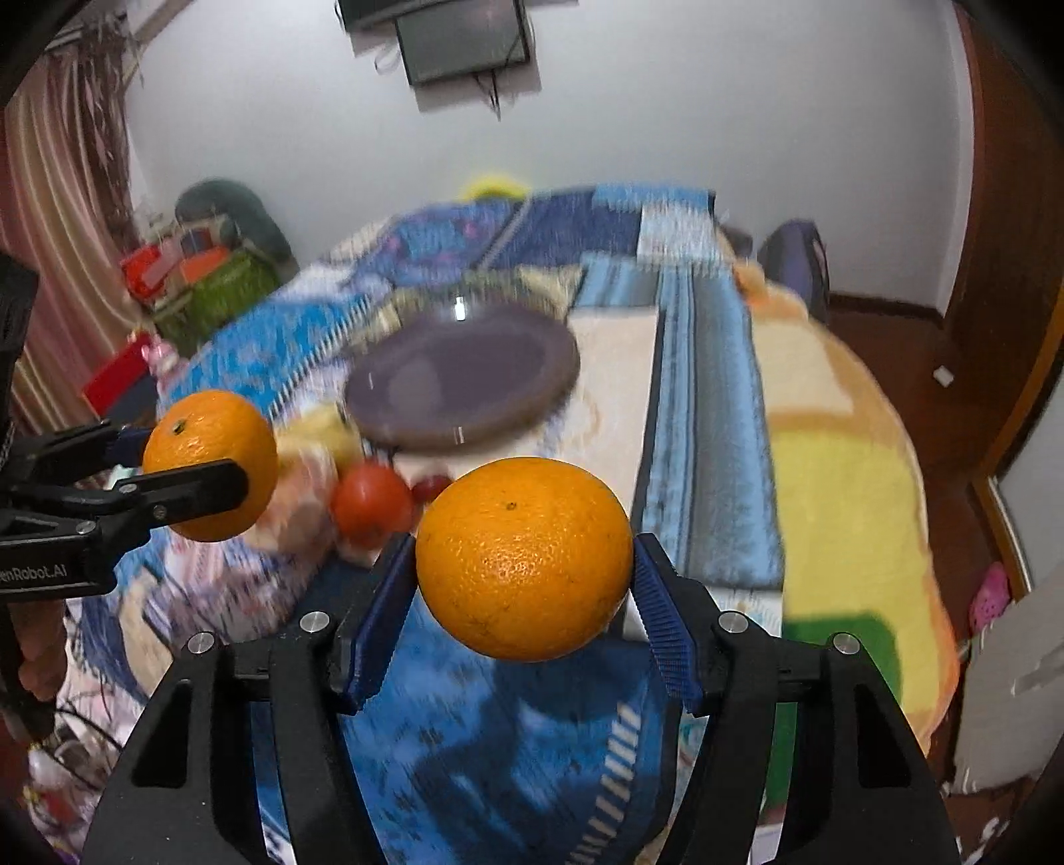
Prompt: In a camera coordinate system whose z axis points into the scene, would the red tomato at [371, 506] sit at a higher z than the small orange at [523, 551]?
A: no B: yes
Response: B

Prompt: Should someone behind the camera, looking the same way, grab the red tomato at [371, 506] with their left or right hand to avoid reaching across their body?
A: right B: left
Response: B

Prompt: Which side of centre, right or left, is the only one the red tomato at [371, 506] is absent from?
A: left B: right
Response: B

